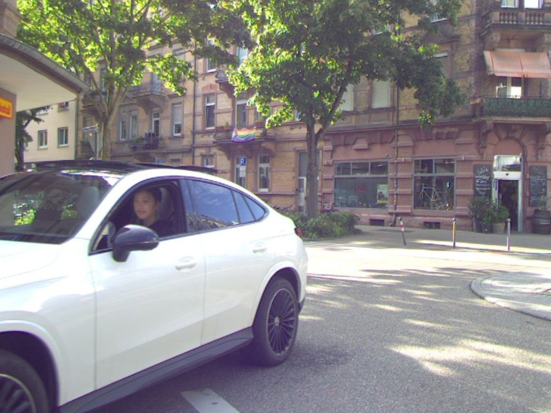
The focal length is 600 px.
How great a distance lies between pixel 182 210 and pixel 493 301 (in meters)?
5.26

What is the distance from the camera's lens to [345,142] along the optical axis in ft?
96.8

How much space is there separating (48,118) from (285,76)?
110 ft

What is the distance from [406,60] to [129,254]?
2013cm

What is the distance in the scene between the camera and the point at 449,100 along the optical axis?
21.2 m

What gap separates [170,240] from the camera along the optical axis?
392 centimetres

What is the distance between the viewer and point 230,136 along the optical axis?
3362 centimetres

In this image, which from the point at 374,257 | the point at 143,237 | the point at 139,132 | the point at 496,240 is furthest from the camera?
the point at 139,132

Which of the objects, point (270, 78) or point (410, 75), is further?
point (270, 78)

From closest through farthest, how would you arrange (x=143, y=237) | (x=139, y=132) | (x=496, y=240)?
1. (x=143, y=237)
2. (x=496, y=240)
3. (x=139, y=132)

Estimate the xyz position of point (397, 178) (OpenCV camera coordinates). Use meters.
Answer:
(5.53, -1.26, 27.38)

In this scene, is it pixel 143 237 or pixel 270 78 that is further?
pixel 270 78

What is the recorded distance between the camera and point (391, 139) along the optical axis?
27.7 metres

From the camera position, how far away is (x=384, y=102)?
28.1 m

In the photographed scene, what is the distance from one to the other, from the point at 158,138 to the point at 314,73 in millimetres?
19814

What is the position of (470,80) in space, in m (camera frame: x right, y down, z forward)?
(8.09, -5.09, 25.08)

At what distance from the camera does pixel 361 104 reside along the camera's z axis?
28810 mm

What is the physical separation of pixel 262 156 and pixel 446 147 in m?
14.1

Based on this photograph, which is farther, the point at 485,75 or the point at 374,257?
the point at 485,75

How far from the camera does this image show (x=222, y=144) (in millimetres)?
34837

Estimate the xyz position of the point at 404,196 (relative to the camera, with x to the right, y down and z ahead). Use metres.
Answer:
(5.81, -0.47, 27.15)

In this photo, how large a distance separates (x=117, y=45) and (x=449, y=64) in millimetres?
16138

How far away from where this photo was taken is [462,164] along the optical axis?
25341mm
